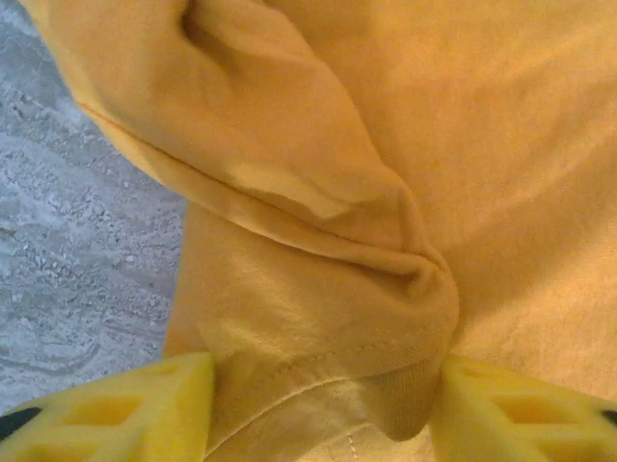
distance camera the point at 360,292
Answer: Somewhere near 8.5 centimeters.
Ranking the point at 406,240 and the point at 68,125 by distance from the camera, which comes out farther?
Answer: The point at 68,125 is further.
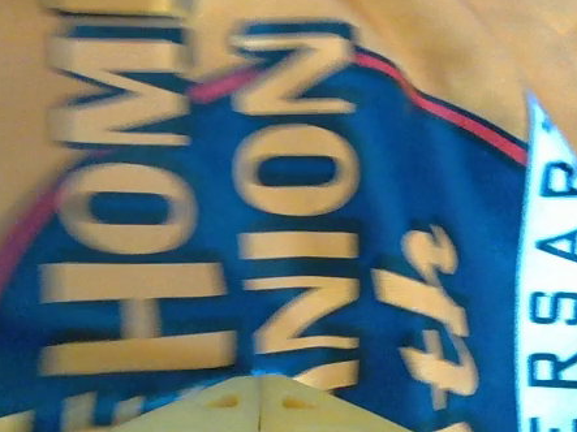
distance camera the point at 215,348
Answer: Somewhere near 9.5 centimeters.
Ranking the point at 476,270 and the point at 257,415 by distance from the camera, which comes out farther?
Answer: The point at 476,270 is further.
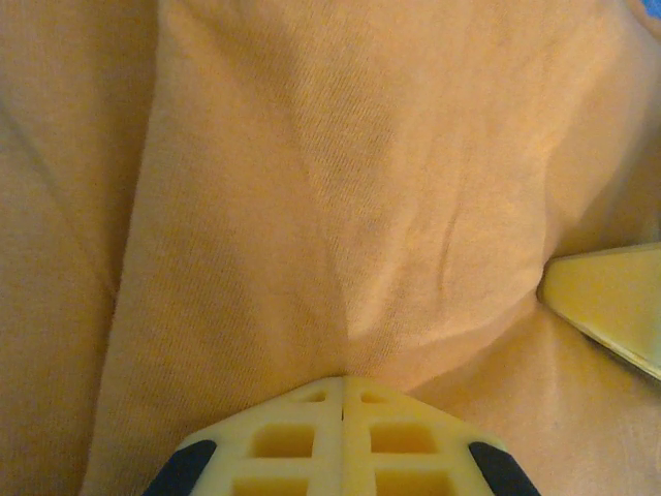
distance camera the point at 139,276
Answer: Somewhere near 7.2 centimeters.
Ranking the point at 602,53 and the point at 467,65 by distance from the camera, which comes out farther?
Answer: The point at 602,53 is further.
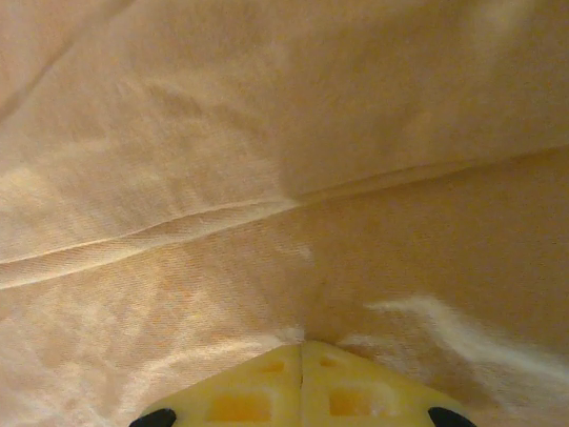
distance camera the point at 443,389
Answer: Somewhere near 9.0 centimeters.
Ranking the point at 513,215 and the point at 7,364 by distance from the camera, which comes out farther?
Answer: The point at 7,364 is further.
